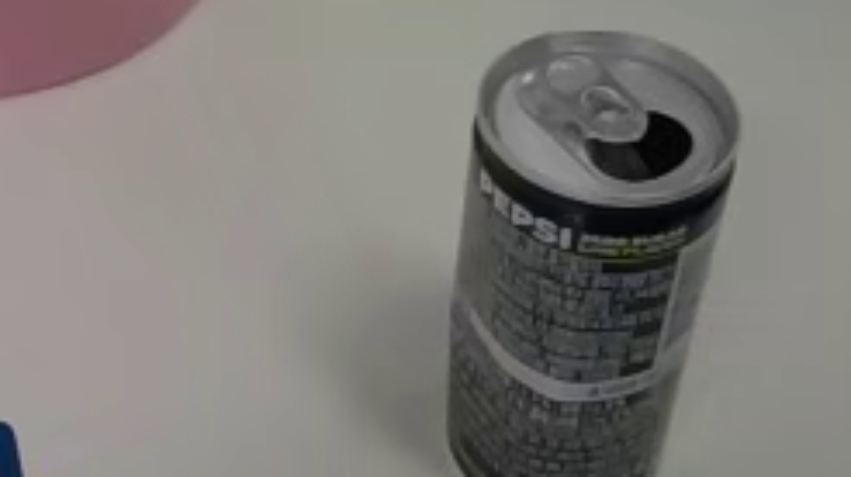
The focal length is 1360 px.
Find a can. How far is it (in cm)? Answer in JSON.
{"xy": [593, 281], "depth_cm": 26.0}
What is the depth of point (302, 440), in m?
0.321
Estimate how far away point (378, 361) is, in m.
0.342
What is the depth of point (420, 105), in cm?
42.5
